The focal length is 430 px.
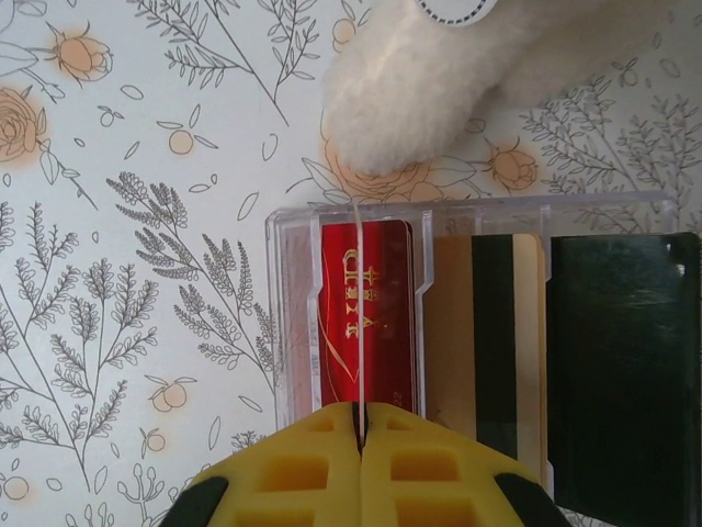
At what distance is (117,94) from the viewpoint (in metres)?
0.161

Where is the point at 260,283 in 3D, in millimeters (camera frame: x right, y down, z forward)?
(-37, 8, 170)

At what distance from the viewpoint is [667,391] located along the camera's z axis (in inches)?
4.55

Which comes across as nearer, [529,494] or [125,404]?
[529,494]

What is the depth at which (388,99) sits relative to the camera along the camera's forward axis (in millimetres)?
131

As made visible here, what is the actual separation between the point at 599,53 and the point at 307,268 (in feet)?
0.425

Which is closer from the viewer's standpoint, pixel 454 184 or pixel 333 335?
pixel 333 335

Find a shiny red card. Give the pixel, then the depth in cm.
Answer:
[384, 309], 13.1 cm

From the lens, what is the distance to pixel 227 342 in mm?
170

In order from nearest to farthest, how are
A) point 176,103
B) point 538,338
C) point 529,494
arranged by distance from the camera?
point 529,494 < point 538,338 < point 176,103

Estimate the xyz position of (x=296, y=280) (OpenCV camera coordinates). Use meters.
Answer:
(-0.022, 0.007, 0.164)

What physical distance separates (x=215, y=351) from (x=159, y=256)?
43 mm

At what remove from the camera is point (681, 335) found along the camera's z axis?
11.4 centimetres

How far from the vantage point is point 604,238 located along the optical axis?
0.123 metres

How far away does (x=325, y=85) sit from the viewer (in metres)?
0.154

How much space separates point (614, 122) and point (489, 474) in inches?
6.92

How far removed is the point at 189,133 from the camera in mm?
165

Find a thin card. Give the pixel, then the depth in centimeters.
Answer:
(359,286), 12.3 centimeters

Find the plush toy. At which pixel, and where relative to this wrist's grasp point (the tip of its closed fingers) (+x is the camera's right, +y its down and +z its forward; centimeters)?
[439,77], offset (2.3, -8.8, 2.8)
